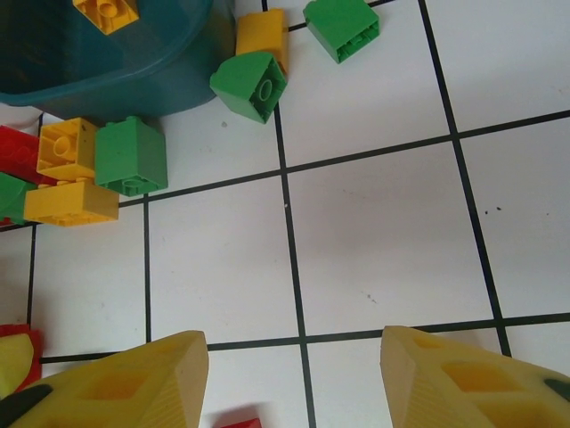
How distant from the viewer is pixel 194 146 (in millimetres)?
240

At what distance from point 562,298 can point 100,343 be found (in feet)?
0.873

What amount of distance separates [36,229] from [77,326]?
85 mm

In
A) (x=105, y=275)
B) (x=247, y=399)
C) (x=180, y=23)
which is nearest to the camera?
(x=247, y=399)

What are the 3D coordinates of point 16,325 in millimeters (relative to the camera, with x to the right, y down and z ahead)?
(-184, 74, 239)

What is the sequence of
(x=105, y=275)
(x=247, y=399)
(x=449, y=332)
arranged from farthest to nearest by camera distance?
(x=105, y=275) → (x=247, y=399) → (x=449, y=332)

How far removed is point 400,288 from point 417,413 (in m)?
0.124

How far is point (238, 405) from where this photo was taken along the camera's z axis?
198 mm

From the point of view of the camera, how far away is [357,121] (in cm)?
21.2

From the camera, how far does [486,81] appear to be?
0.642 feet

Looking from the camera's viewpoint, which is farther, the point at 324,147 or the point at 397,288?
the point at 324,147

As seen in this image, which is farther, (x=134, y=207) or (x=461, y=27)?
(x=134, y=207)

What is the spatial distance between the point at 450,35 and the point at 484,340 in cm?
17.2

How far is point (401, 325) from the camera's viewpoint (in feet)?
0.601

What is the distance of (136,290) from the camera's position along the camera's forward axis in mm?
230

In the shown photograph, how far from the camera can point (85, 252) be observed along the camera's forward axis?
0.248 meters

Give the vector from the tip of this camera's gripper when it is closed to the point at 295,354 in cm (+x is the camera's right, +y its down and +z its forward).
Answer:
(0.4, 4.1, 10.2)

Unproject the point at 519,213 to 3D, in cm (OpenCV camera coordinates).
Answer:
(12.0, -0.2, 17.9)

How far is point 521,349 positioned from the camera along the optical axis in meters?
0.167

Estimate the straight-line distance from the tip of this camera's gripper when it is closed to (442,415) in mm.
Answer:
42

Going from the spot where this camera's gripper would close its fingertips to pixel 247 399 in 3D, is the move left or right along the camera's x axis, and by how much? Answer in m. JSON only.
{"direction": "left", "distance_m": 0.023}

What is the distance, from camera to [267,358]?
19.9 cm

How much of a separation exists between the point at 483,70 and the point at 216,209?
177mm

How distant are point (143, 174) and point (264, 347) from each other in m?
0.127

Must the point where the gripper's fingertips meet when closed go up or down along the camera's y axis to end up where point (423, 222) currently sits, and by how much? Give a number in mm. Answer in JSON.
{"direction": "up", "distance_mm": 32}

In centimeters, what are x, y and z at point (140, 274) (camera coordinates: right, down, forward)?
(-9.6, 3.7, 23.2)

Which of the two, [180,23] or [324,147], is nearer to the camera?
[324,147]
